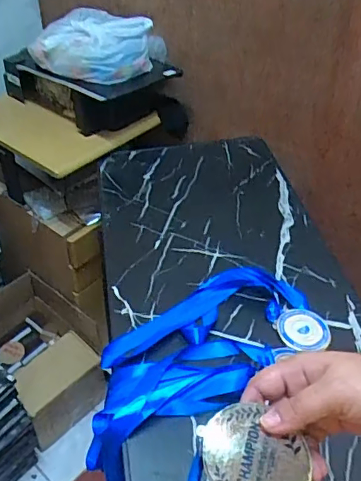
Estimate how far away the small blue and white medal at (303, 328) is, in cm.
73.5
